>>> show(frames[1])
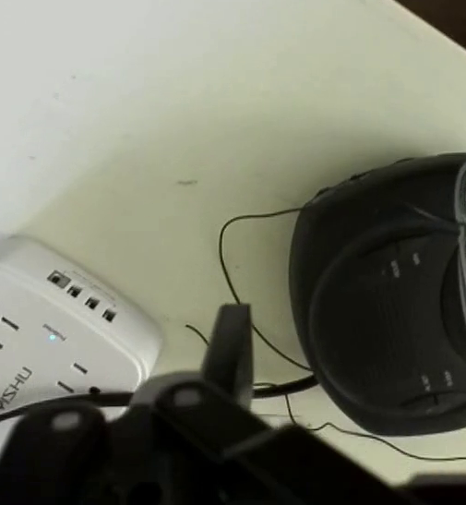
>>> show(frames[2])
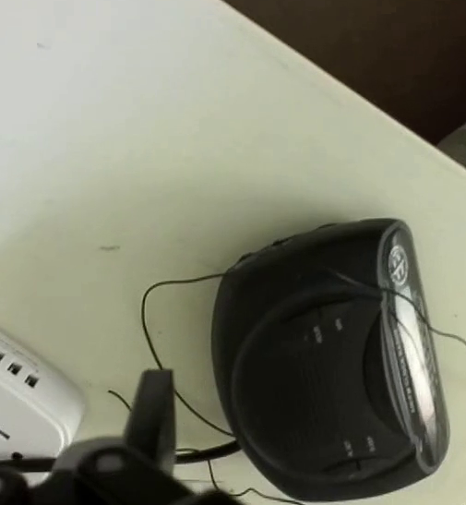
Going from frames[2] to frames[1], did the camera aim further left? Yes.
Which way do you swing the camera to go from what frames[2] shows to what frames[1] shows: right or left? Left.
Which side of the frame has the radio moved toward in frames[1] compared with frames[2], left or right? Right.
